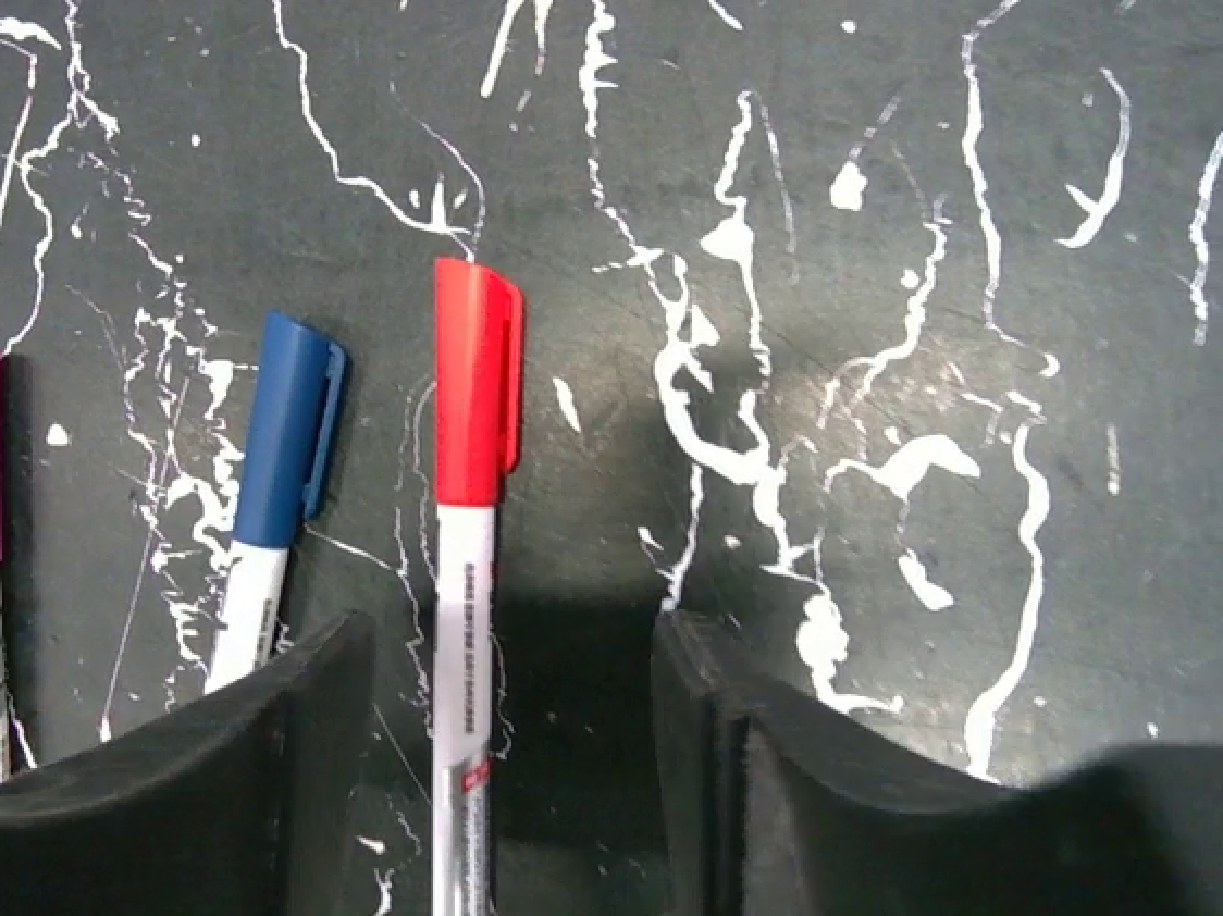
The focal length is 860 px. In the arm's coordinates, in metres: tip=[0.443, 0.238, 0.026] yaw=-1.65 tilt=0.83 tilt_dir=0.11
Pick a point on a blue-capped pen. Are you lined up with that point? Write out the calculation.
Blue-capped pen: at (301, 381)
Spot straight below the gripper: (525, 618)
Gap right in the image ≈ -0.038 m
Gap up in the image ≈ 0.043 m
Image right, in the arm's axes = (cos(yaw), sin(yaw)) = (cos(-1.65), sin(-1.65)) = (-0.079, -0.997)
Image up, in the arm's axes = (-sin(yaw), cos(yaw)) = (0.997, -0.079)
Move = gap right × image right + gap up × image up = -0.038 × (-0.079, -0.997) + 0.043 × (0.997, -0.079) = (0.046, 0.034) m
New position = tip + move = (0.443, 0.238) + (0.046, 0.034) = (0.489, 0.272) m
Length of the move = √(0.046² + 0.034²) = 0.057 m
Lined up (within 0.02 m)? 0.057 ≥ 0.02, so no
